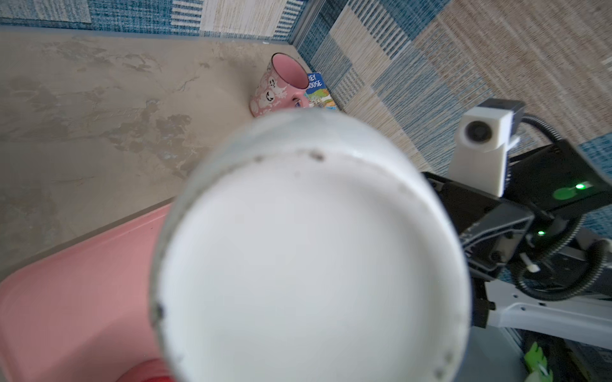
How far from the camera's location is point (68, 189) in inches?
10.35

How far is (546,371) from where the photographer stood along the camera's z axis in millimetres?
561

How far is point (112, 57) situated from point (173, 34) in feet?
0.570

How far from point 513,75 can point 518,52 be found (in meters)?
0.044

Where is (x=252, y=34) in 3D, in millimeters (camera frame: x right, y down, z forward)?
(-122, -418, 638)

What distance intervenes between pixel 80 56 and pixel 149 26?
16.7 cm

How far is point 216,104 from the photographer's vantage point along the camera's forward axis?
0.442m

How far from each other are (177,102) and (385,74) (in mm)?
566

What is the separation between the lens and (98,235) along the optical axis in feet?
0.822

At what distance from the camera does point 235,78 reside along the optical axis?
50.7 centimetres

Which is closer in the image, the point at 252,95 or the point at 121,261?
the point at 121,261

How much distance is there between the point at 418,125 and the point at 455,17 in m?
0.241

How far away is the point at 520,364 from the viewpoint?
0.592 m

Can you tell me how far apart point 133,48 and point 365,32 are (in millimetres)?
585

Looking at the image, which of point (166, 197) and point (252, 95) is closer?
point (166, 197)

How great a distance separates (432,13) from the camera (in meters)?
0.520

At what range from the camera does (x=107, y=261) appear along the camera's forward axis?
0.251 meters

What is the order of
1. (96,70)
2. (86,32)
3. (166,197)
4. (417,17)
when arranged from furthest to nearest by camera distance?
1. (417,17)
2. (86,32)
3. (96,70)
4. (166,197)

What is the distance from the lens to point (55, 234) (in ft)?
0.789

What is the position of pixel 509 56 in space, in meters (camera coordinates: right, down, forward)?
(0.470, -0.261, 0.465)

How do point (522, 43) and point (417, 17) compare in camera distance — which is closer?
point (522, 43)

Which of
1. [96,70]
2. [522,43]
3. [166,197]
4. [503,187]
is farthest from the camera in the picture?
[522,43]

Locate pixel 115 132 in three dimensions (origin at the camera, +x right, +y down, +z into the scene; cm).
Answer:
(-26.5, -7.2, 31.9)
